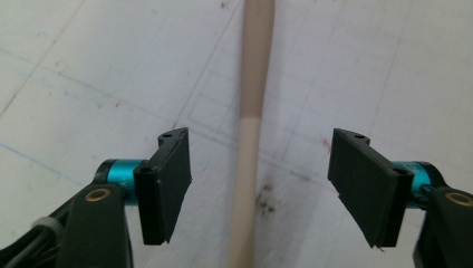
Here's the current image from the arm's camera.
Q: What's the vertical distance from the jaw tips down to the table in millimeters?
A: 48
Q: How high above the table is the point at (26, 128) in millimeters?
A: 0
